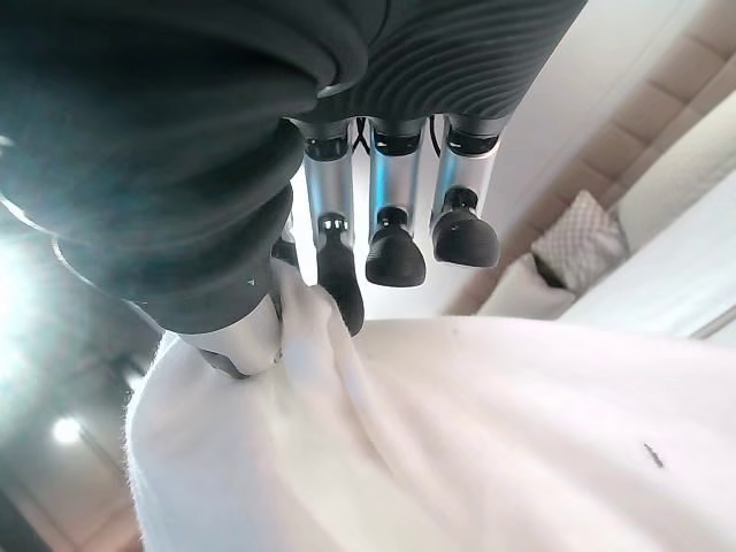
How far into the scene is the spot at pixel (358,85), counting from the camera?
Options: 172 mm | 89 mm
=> 89 mm
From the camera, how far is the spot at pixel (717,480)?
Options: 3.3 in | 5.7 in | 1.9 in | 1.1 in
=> 5.7 in
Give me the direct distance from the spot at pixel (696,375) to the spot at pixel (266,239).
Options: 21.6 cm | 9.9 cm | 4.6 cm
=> 21.6 cm
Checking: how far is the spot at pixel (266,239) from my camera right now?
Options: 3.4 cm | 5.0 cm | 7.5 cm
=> 7.5 cm
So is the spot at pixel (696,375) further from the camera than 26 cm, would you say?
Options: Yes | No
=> No
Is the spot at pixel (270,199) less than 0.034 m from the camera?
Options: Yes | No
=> No
